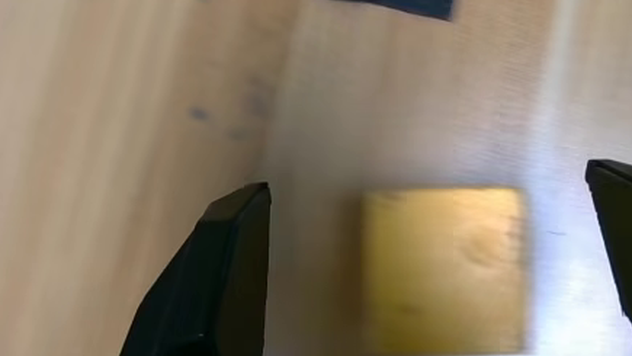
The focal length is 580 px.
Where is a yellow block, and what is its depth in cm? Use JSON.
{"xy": [445, 285], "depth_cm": 14.2}
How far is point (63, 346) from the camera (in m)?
0.183
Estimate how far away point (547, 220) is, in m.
0.177
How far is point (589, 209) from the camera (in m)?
0.177
